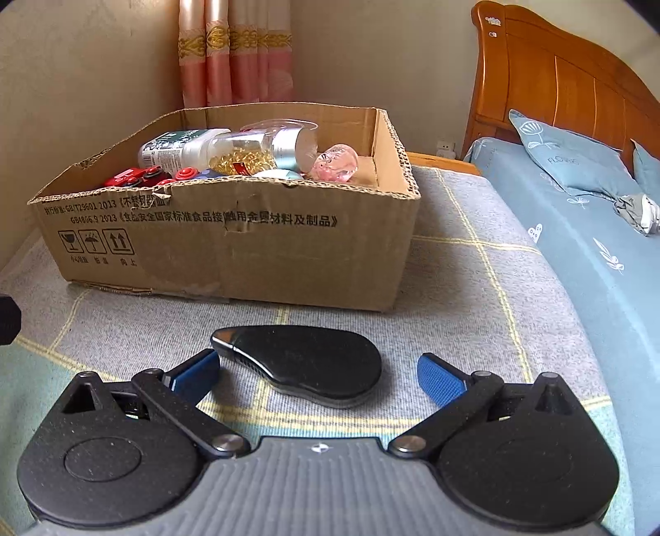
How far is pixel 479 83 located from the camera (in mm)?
861

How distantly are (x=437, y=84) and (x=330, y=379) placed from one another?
1.32 meters

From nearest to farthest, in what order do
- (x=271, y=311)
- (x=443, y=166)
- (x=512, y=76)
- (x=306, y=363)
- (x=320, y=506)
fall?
1. (x=320, y=506)
2. (x=306, y=363)
3. (x=271, y=311)
4. (x=443, y=166)
5. (x=512, y=76)

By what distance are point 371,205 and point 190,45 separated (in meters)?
0.61

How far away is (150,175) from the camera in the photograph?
0.22 meters

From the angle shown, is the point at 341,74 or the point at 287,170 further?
the point at 341,74

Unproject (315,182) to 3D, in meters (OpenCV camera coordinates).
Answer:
(-0.002, -0.043, 0.128)

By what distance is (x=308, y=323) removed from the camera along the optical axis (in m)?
0.17

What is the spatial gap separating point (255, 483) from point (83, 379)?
2.63 inches

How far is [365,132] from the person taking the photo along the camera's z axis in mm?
327

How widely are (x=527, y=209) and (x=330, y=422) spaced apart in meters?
0.81

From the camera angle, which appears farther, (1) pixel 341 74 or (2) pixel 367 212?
(1) pixel 341 74

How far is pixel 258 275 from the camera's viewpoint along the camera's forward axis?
163 millimetres

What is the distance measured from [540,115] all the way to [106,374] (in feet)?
4.69

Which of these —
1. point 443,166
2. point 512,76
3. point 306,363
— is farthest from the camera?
point 512,76

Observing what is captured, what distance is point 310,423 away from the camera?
13.0 centimetres

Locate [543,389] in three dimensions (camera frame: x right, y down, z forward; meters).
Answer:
(0.066, 0.032, 0.069)

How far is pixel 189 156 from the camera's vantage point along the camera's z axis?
24.3 centimetres

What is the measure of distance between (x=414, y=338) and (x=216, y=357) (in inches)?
4.22

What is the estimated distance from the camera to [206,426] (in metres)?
0.06

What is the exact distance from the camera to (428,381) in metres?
0.13

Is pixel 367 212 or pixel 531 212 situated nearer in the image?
pixel 367 212

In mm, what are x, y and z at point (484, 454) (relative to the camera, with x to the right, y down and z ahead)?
(33, 34, 48)
